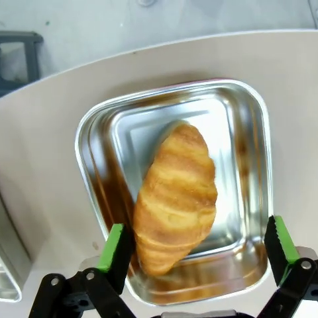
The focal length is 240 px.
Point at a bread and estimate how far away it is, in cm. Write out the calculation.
Position in the image: (175, 196)
Opposite edges: (140, 188), (214, 219)
Size in pixels = √((214 − 140)² + (219 − 188)²) = 80 px
Actual size ≈ 6.3 cm
Distance from the camera = focal length × actual size ÷ size in pixels = 240 × 6.3 ÷ 80 = 18.9 cm
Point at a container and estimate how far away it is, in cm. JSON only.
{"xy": [259, 132], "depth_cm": 15.8}
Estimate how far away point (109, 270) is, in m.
0.101
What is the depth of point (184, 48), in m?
0.180
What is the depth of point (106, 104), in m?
0.139
